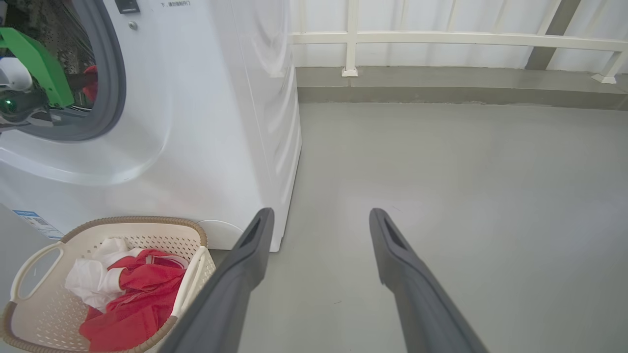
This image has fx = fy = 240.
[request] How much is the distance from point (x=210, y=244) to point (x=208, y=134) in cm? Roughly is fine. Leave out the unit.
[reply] 27
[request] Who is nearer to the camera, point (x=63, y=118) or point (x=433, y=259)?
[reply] point (x=63, y=118)
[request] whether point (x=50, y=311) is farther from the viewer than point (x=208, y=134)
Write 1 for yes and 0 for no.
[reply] 1
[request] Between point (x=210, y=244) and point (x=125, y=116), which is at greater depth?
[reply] point (x=210, y=244)
